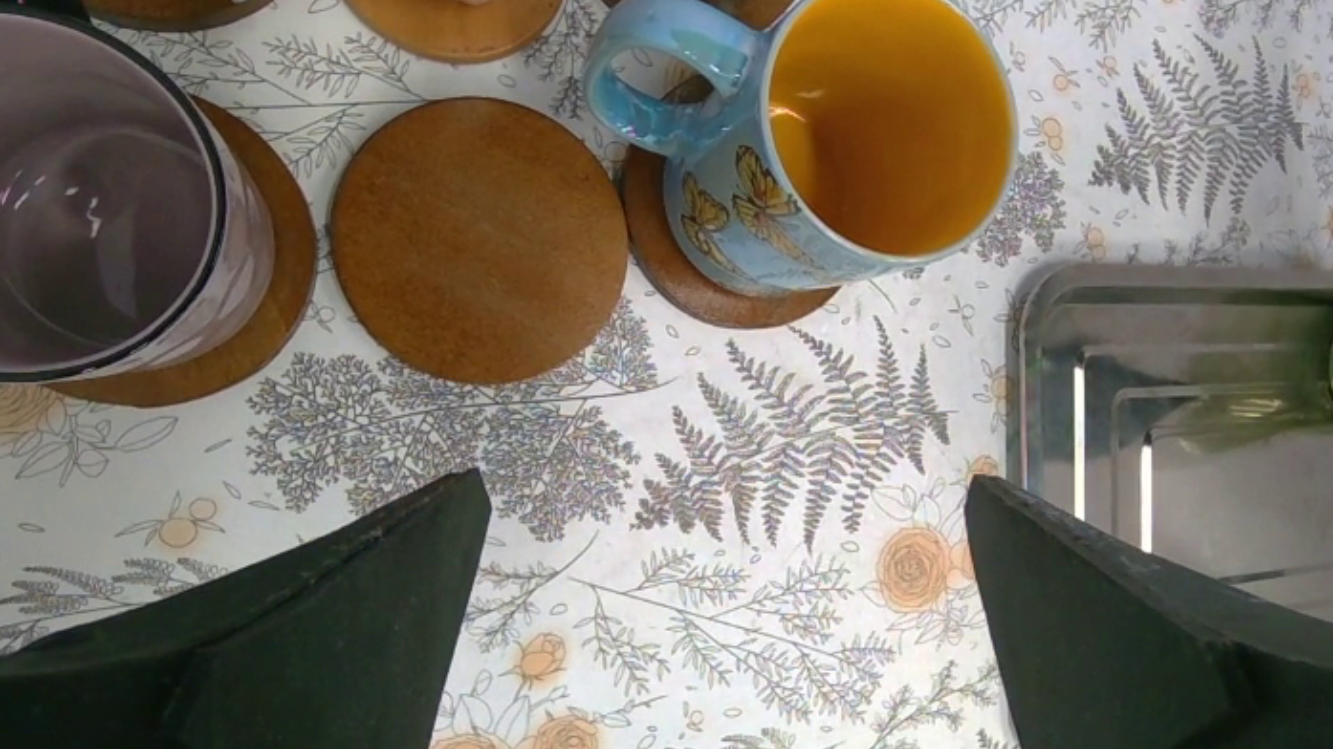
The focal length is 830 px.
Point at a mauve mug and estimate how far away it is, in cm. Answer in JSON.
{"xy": [96, 234], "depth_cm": 26.8}
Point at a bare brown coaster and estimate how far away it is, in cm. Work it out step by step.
Location: (475, 211)
Endpoints: (333, 254), (623, 228)
Size in the image = √((623 - 333)² + (254 - 228)²) = 291 px
Real size ≈ 10.7 cm
Distance = focal length · real size / size in the image = 830 · 10.7 / 291 = 30.5 cm
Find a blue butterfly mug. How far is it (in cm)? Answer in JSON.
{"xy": [840, 157], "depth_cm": 33.5}
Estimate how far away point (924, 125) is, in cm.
28.2
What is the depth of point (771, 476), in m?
0.364
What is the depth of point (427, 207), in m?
0.305
